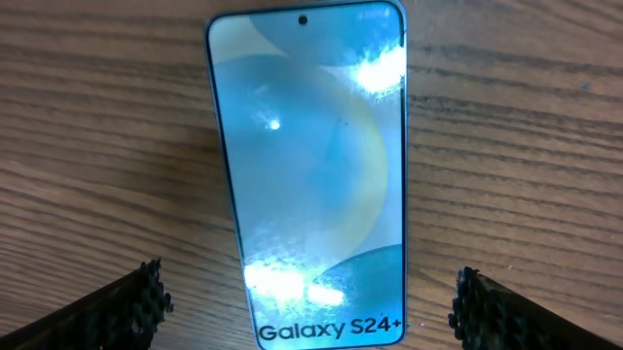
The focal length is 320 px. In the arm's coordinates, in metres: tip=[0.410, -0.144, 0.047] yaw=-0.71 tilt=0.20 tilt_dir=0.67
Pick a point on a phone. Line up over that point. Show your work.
Phone: at (308, 61)
Spot straight below the gripper: (306, 227)
Offset right in the picture ≈ 0.001 m
Offset up in the picture ≈ 0.068 m
Picture right, in the arm's axes = (cos(yaw), sin(yaw)) = (cos(-0.71), sin(-0.71)) = (0.758, -0.652)
Picture up, in the arm's axes = (-sin(yaw), cos(yaw)) = (0.652, 0.758)
Move = offset right × picture right + offset up × picture up = 0.001 × (0.758, -0.652) + 0.068 × (0.652, 0.758) = (0.045, 0.051) m
New position = tip + move = (0.410, -0.144) + (0.045, 0.051) = (0.455, -0.093) m
Length of the move = √(0.045² + 0.051²) = 0.068 m
Lined up already (within 0.02 m)? 0.068 ≥ 0.02, so no
